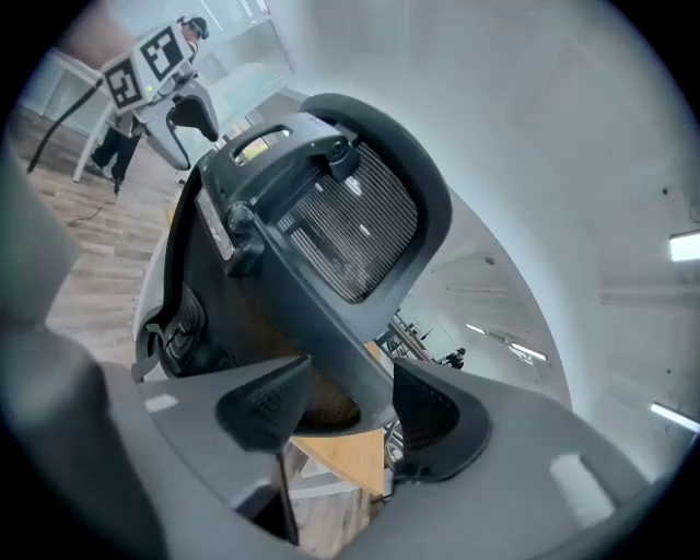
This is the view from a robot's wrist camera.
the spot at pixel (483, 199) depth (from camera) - 1.23 metres
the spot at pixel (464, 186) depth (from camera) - 1.26 metres
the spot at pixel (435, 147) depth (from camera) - 1.31 metres
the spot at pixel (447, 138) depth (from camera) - 1.29 metres
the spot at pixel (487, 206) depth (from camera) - 1.22 metres
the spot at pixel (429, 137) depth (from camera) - 1.32 metres
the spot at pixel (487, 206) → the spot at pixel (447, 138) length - 0.85 metres
